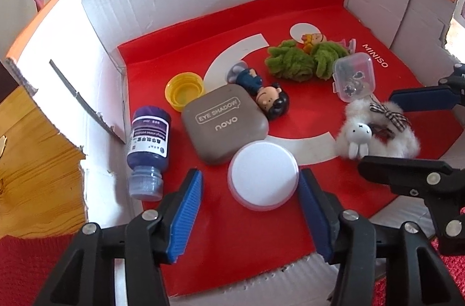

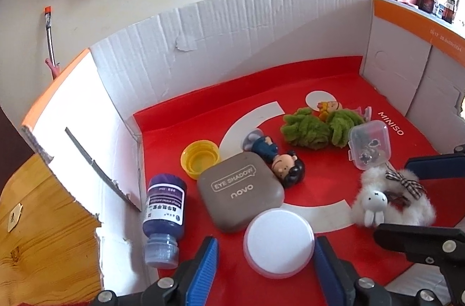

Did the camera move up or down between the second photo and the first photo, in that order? Down.
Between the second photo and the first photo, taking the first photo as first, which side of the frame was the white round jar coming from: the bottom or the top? The top.
